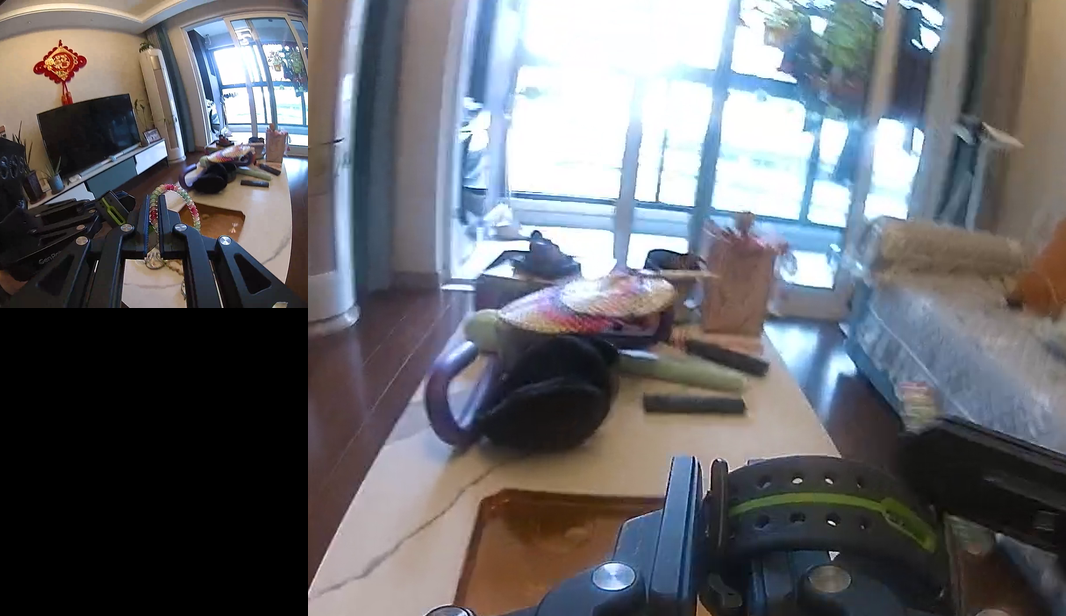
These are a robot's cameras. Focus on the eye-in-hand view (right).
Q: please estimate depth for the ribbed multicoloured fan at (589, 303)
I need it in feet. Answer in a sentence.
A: Its depth is about 2.5 ft.
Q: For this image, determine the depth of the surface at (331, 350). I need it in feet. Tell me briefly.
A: About 5.1 ft.
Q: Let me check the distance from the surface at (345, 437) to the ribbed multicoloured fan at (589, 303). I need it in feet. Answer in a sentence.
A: I get 3.0 ft.
